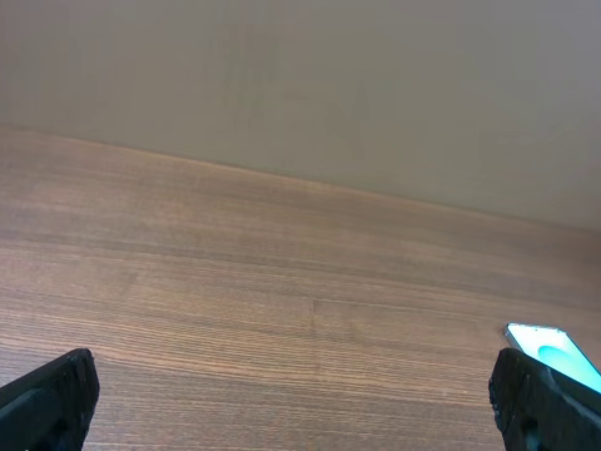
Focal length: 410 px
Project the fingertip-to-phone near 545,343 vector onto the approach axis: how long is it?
9.3 inches
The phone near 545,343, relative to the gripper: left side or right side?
right
